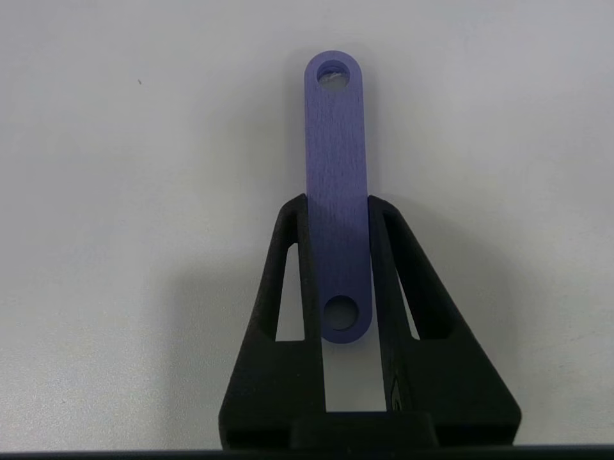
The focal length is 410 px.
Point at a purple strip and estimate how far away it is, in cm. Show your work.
Pixel: (334, 106)
Edges: (330, 51), (343, 342)
Size in the image = √((343 − 330)² + (342 − 51)²) = 291 px
Real size ≈ 8.3 cm
Depth = focal length × real size / size in the image = 410 × 8.3 / 291 = 11.7 cm
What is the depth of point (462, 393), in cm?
6.8
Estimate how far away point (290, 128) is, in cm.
13.2
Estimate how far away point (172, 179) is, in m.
0.130
